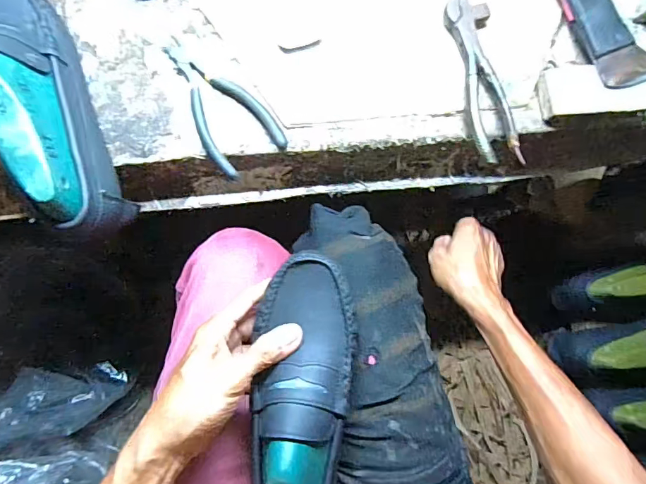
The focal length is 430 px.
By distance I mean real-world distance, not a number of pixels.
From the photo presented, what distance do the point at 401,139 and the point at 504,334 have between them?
0.746 ft

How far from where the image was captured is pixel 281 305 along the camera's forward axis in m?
0.382

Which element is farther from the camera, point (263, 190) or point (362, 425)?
point (263, 190)

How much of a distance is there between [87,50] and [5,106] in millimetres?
140

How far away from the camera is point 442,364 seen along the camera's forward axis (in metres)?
0.942

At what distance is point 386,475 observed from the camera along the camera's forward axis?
0.397 meters

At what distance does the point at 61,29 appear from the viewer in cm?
37.9

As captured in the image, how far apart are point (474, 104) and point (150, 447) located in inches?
16.05

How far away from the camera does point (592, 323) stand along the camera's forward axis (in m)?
0.752

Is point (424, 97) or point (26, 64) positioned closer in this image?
point (26, 64)

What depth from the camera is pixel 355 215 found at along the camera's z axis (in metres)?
0.467

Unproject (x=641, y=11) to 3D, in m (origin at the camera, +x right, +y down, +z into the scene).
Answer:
(0.322, -0.234, 0.443)

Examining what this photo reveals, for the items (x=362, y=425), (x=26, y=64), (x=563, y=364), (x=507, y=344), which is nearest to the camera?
(x=26, y=64)

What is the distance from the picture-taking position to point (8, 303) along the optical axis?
854 mm

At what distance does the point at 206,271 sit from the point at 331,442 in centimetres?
21.0

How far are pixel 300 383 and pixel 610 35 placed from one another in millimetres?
448

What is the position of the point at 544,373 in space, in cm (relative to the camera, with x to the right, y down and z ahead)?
(21.4, 12.8, 42.0)

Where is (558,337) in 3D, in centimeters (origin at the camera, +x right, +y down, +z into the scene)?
(41.0, 16.6, 75.7)

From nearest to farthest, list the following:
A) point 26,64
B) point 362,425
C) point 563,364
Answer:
point 26,64
point 362,425
point 563,364

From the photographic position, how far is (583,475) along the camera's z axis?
36.9 centimetres

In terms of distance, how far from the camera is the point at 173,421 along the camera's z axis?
1.073ft

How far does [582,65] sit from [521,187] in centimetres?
27.5

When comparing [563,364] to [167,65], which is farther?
[563,364]
